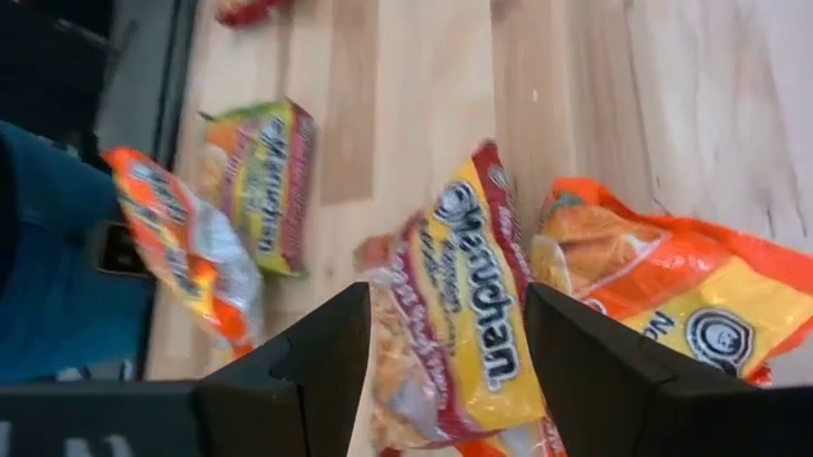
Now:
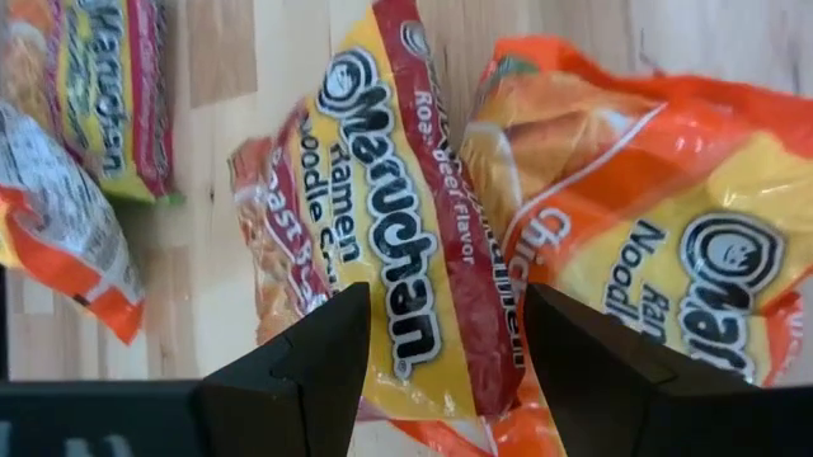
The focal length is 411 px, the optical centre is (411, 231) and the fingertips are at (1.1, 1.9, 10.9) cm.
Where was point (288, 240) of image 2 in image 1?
[406, 305]
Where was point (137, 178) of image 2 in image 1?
[282, 258]
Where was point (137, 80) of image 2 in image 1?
[290, 189]
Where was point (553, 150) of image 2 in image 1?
[594, 260]
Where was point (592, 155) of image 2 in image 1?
[621, 264]
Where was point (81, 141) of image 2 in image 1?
[244, 229]
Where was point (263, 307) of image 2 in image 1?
[382, 356]
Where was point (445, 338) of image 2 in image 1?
[522, 363]
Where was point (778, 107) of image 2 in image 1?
[746, 242]
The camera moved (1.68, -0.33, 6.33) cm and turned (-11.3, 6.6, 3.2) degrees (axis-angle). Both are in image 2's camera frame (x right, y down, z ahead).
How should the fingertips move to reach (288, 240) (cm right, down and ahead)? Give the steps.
Same point in image 1: (406, 305)
Lens distortion: small
With the camera's turn undone = (406, 305) rotated by (11.3, -6.6, -3.2) degrees = (361, 225)
Parallax in x = 361 − 288 = 73 px
Pixels from centre = 361 − 411 = -50 px
Depth = (focal length × move right − pixels from centre × move ahead) ÷ parallax = (411 × 1.68 − (-50) × 6.33) ÷ 73 = (690.48 − (-316.5)) ÷ 73 = 1006.98 ÷ 73 = 13.8 cm
Right of the camera = (x − centre x) × depth ÷ focal length = (288 − 411) × 13.8 ÷ 411 = -4.1 cm
Down from the camera = (y − centre y) × depth ÷ focal length = (240 − 231) × 13.8 ÷ 411 = 0.3 cm
From the fingertips = (right, down, depth) − fingertips = (-4.1, 0.3, 13.8) − (1.1, 1.9, 10.9) = (-5.2, -1.6, 2.9) cm
Would the fingertips close on that exact spot? no
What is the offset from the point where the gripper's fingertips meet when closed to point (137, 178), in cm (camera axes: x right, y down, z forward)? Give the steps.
Same point in image 1: (282, 258)
Lens distortion: small
With the camera's turn undone = (282, 258) rotated by (11.3, -6.6, -3.2) degrees = (226, 185)
Parallax in x = 226 − 137 = 89 px
Pixels from centre = 226 − 411 = -185 px
Depth = (focal length × move right − pixels from centre × move ahead) ÷ parallax = (411 × 1.68 − (-185) × 6.33) ÷ 89 = (690.48 − (-1171.05)) ÷ 89 = 1861.53 ÷ 89 = 20.9 cm
Right of the camera ≈ -14.1 cm
Down from the camera ≈ -2.7 cm
From the fingertips = (right, down, depth) − fingertips = (-14.1, -2.7, 20.9) − (1.1, 1.9, 10.9) = (-15.2, -4.6, 10.0) cm
Would the fingertips close on that exact spot? no
